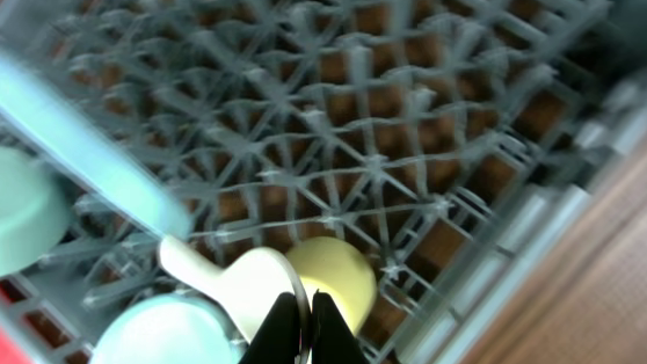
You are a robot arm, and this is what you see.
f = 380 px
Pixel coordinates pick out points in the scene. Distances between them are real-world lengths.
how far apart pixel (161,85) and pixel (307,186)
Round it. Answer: 0.17 meters
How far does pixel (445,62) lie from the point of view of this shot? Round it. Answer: 0.32 meters
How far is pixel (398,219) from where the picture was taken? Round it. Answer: 0.33 meters
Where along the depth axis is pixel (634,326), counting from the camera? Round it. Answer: 0.31 meters
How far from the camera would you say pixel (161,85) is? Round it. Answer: 0.35 meters
